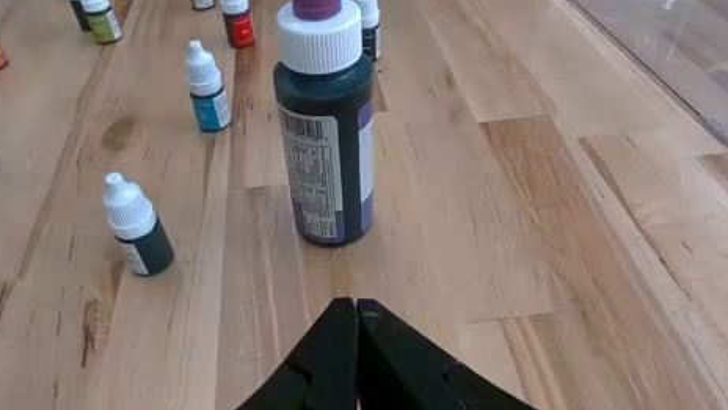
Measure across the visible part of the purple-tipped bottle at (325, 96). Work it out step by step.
Real size: about 3.2 cm
Edges: (276, 96), (371, 96)
Apparent size = 371 - 276 = 95 px
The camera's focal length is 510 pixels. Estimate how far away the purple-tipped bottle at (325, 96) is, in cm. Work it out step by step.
Depth = focal length * real size / apparent size = 510 * 3.2 / 95 = 17.2 cm
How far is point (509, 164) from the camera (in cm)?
24.8
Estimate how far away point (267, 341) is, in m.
0.193
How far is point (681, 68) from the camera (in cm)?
28.9
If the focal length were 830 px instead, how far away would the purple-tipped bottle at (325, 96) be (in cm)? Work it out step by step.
Depth = focal length * real size / apparent size = 830 * 3.2 / 95 = 28.0 cm
